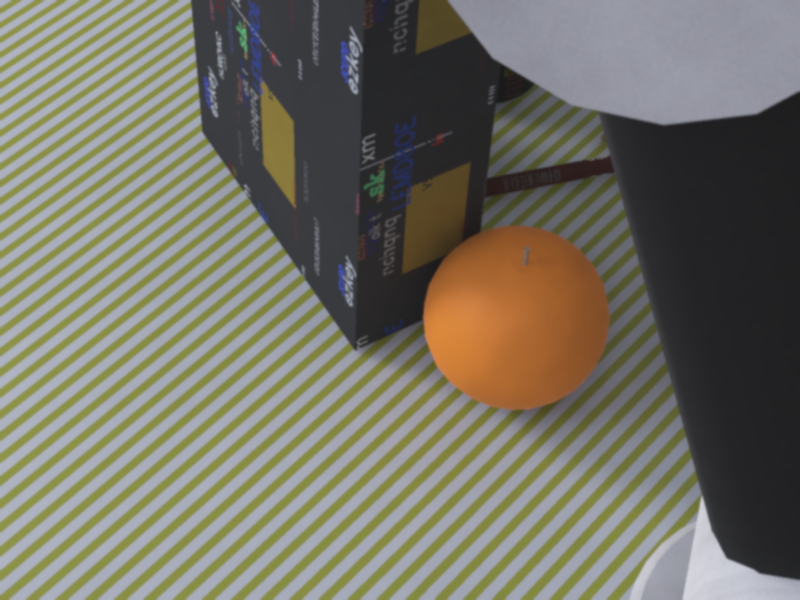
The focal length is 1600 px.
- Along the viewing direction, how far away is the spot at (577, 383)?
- about 68.8 cm
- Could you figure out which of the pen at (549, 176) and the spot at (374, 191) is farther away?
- the pen at (549, 176)
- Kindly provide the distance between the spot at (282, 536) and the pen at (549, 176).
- about 23.6 cm
